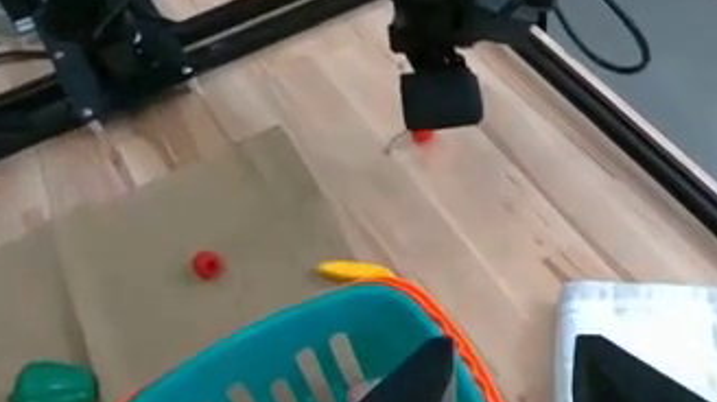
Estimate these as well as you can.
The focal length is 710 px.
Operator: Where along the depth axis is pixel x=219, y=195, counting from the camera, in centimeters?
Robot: 70.2 cm
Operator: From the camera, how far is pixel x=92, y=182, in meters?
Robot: 0.739 m
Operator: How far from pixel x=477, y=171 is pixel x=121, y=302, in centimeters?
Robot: 33.9 cm
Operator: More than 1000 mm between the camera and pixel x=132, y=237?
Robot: no
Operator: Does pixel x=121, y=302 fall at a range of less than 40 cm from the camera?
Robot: no
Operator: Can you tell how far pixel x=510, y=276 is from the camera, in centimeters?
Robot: 59.7 cm
